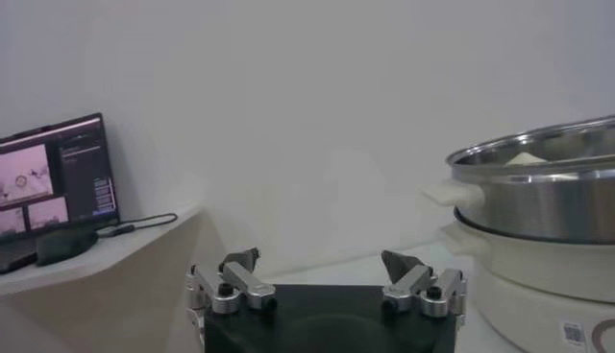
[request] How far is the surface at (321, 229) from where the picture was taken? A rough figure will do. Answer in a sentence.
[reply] The surface at (321, 229) sits about 726 mm away.
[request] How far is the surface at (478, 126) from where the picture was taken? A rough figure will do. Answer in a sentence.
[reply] The surface at (478, 126) sits about 670 mm away.
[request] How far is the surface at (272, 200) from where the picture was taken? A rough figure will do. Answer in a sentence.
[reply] The surface at (272, 200) sits about 728 mm away.
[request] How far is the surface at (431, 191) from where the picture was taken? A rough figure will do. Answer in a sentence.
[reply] The surface at (431, 191) sits about 386 mm away.
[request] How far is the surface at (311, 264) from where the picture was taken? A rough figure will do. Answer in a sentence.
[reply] The surface at (311, 264) sits about 736 mm away.
